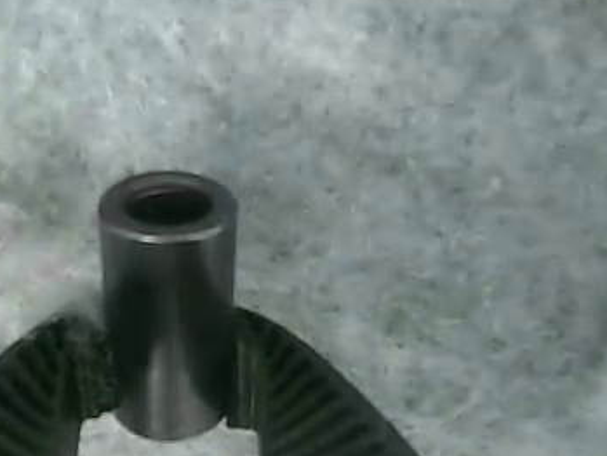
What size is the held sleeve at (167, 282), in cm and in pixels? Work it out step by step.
Real span ≈ 4.0 cm
Edge pixels: (167, 171), (167, 439)
Span in the image = 439 − 171 = 268 px
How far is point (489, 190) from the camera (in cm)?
13.1
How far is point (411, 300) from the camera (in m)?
0.134
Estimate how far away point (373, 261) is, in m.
0.133
